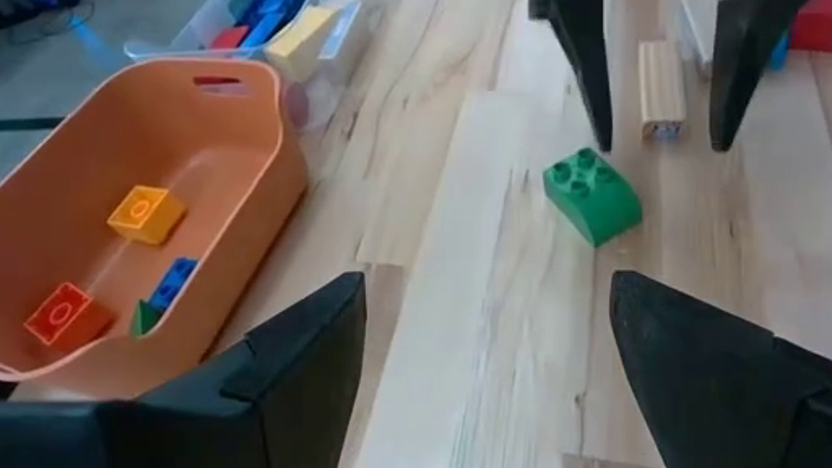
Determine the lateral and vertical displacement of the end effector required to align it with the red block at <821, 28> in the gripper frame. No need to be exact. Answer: The sideways and vertical offset from the gripper's axis to the red block at <821, 28> is 223 millimeters right and 49 millimeters up.
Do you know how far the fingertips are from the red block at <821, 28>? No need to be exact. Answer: About 332 millimeters from the red block at <821, 28>.
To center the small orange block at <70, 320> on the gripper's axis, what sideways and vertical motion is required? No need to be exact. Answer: The alignment correction needed for the small orange block at <70, 320> in gripper coordinates is 222 millimeters left and 109 millimeters down.
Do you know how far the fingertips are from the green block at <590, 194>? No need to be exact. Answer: About 182 millimeters from the green block at <590, 194>.
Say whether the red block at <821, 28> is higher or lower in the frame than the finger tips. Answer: In the frame, the red block at <821, 28> appears higher than the finger tips.
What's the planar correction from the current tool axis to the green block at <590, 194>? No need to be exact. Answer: In the gripper frame, pointing the fingers straight at the green block at <590, 194> calls for a shift of 69 millimeters right and 33 millimeters down.
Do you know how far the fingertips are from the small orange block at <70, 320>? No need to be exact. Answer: About 296 millimeters from the small orange block at <70, 320>.
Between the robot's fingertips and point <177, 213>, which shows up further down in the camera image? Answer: The robot's fingertips are further down in the camera image.
